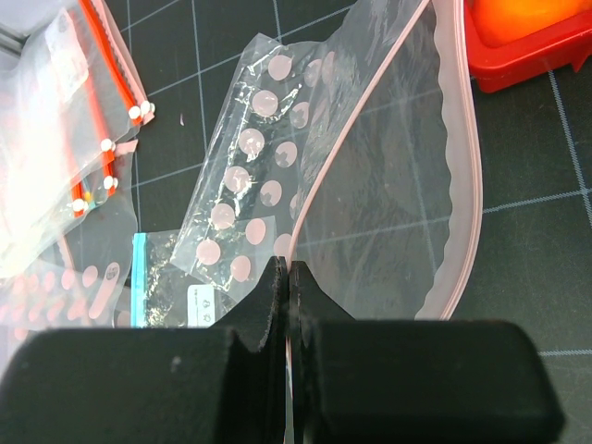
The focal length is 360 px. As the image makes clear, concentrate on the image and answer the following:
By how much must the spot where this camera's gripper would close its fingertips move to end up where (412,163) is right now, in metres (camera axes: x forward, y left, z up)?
(0.153, -0.099, 0.069)

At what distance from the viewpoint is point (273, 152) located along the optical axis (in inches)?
14.15

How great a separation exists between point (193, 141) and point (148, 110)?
7.9 cm

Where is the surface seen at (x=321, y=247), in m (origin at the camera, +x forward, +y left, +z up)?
(0.329, -0.022, -0.021)

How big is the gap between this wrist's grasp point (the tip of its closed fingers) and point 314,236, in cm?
18.5

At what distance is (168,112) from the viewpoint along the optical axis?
1.390ft

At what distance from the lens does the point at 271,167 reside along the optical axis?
35.9cm

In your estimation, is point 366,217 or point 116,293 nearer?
point 366,217

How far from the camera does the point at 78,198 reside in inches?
17.89

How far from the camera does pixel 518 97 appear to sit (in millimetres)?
275

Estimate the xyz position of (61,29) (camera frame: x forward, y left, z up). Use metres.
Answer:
(0.507, 0.332, 0.275)

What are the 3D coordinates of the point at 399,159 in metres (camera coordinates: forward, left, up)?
(0.306, -0.086, 0.054)

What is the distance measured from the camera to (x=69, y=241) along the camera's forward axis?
0.467 metres

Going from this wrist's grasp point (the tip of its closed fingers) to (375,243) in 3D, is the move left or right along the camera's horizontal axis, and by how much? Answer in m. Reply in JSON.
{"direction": "right", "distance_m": 0.070}

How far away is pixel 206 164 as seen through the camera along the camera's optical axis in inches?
15.45

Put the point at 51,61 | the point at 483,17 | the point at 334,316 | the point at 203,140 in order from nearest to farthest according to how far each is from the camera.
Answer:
the point at 334,316 → the point at 483,17 → the point at 203,140 → the point at 51,61

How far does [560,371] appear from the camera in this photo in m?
0.249

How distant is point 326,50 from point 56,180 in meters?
0.384

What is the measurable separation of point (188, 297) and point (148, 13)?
36.0 centimetres

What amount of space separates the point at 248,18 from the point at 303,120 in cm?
14.3

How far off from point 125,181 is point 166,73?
138 mm

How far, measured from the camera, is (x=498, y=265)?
27.0cm

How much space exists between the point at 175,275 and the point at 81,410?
382mm

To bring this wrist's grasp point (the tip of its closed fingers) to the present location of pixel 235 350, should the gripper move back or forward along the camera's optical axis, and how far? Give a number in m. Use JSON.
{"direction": "back", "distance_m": 0.112}

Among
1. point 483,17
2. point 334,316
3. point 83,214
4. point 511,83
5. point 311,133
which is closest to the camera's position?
point 334,316

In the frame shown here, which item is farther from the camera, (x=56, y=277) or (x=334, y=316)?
(x=56, y=277)

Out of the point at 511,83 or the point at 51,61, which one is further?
the point at 51,61
